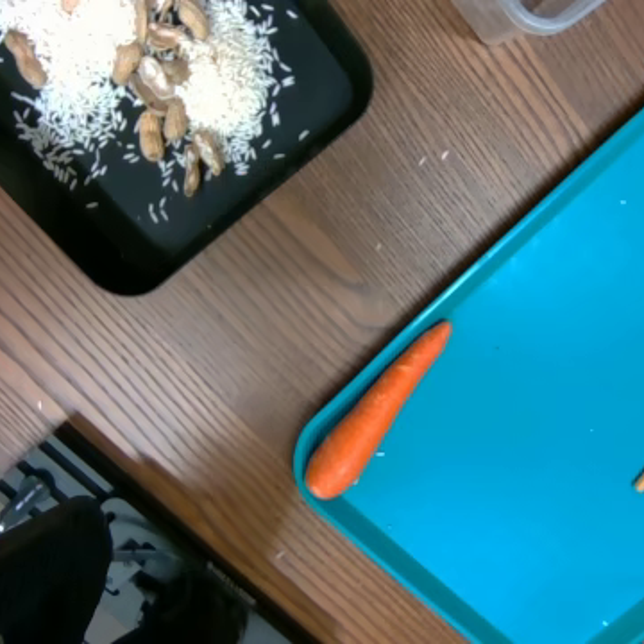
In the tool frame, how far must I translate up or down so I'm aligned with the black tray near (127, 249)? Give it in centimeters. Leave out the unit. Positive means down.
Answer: 3.9
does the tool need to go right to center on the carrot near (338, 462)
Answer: Nope
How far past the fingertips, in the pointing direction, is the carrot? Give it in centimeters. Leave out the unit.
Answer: 21.4
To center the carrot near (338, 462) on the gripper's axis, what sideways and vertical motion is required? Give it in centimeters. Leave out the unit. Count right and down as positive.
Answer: (-3.0, 16.3)
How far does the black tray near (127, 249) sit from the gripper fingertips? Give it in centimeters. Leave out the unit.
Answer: 29.9
